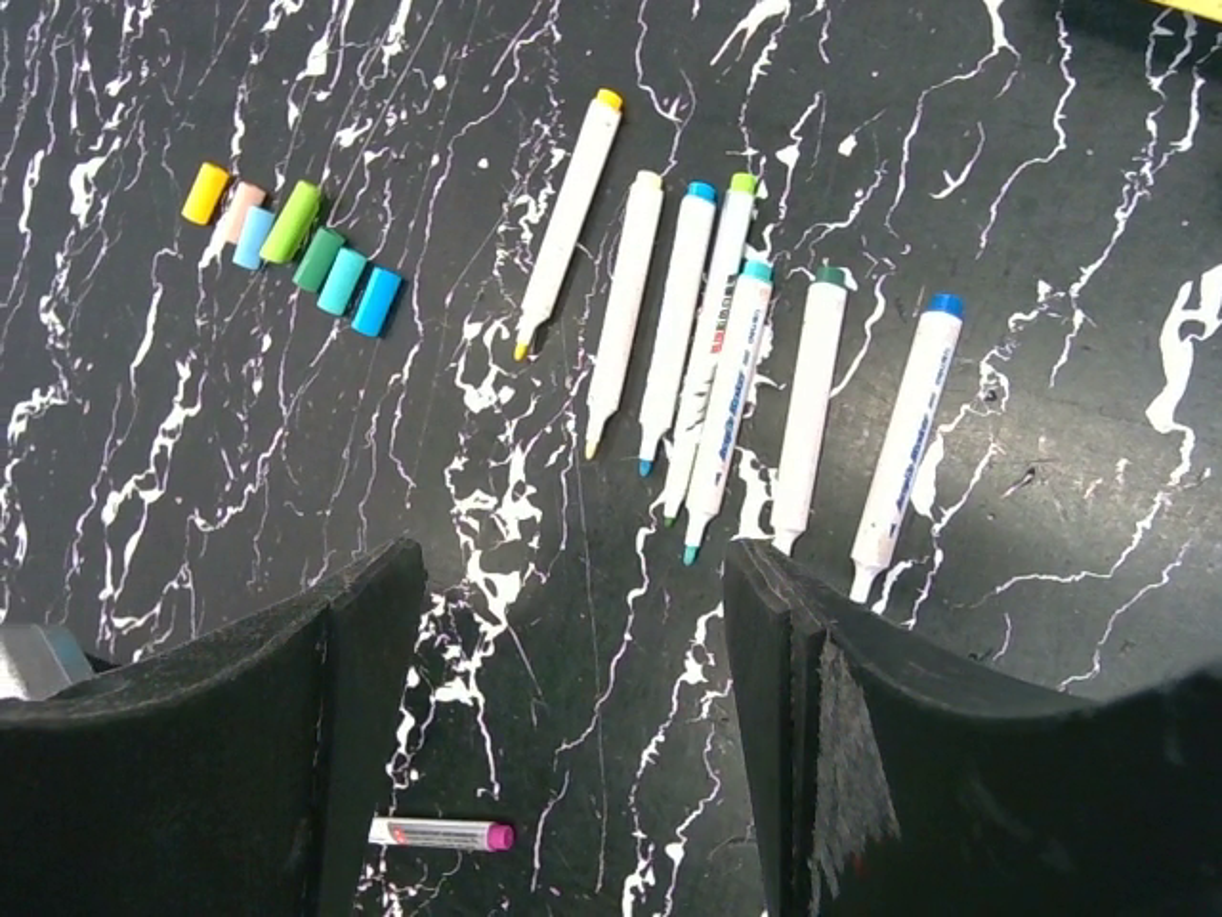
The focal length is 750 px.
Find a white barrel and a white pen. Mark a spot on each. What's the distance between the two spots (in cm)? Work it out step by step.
White barrel: at (642, 211), depth ≈ 28.9 cm
White pen: at (600, 125), depth ≈ 29.7 cm
Difference in the image plane ≈ 4.0 cm
Depth difference = 29.7 - 28.9 = 0.8 cm
Distance = √(difference in the image plane² + depth difference²) = √(4.0² + 0.8²) = 4.1 cm
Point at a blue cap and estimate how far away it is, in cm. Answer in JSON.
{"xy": [948, 304], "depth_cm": 24.2}
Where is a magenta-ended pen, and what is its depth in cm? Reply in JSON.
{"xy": [396, 831], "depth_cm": 32.4}
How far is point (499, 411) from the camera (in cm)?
32.1
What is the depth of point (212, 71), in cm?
40.1
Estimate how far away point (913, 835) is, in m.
0.064
